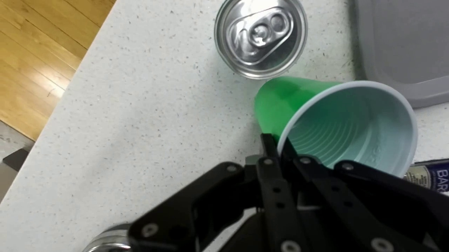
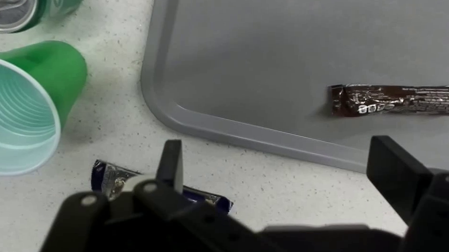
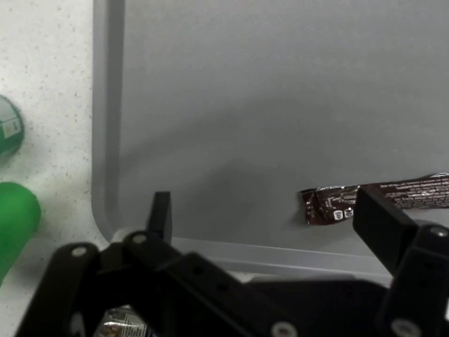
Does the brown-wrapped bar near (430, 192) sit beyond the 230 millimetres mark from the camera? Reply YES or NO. YES
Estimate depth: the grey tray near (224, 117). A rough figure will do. Maybe 293 millimetres.
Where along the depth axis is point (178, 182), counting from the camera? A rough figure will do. The depth is 311 millimetres.
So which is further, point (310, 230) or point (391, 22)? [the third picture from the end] The farther one is point (391, 22).
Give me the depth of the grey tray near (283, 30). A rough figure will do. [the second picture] The depth is 329 millimetres.
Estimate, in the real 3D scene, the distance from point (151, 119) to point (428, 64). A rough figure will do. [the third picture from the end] The distance is about 289 millimetres.
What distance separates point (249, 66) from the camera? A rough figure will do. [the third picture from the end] The depth is 158 millimetres.
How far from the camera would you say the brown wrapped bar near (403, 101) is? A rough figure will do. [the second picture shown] Estimated at 341 millimetres.
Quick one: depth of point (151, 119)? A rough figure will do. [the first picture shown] Roughly 289 millimetres from the viewpoint.
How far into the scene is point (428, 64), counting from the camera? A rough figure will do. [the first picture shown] I'd estimate 250 millimetres.
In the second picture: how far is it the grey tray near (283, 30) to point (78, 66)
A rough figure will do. Just about 195 millimetres.
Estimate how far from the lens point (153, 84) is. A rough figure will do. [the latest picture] Somewhere near 280 millimetres.
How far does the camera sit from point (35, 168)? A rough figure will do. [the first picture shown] 324 millimetres from the camera.
